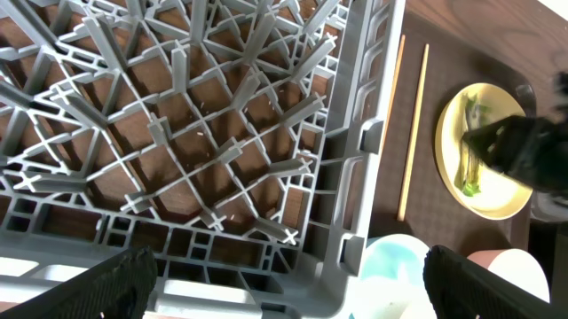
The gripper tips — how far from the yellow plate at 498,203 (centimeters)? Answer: 42.6
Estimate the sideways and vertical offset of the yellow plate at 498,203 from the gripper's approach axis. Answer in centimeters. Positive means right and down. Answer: 29.6, 15.8
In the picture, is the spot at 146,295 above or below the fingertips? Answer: below
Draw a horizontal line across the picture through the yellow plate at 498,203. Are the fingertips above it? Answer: no
